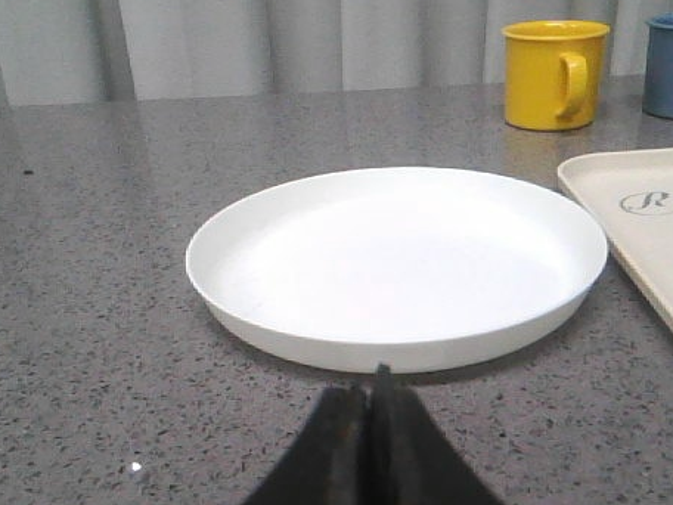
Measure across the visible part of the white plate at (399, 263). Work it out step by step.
Real size ~ 17.3 cm
Opposite edges: (185, 270), (602, 270)
Size in pixels = 602 - 185 = 417 px
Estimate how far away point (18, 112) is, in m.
0.684
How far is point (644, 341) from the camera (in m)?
0.278
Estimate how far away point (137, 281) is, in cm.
34.9
